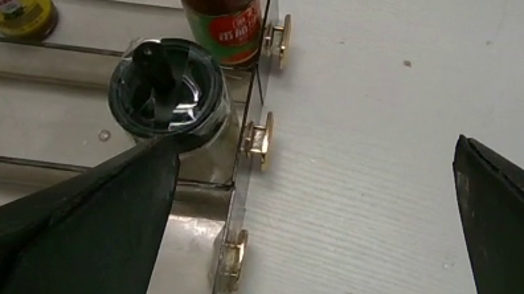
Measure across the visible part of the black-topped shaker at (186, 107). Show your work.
Actual span ≈ 8.9 cm
Opposite edges: (124, 54), (237, 151)
Span in the image = √((237 − 124)² + (151 − 54)²) = 149 px
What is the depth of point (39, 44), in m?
0.340
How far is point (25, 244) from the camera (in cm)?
7.9
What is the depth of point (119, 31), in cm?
41.5
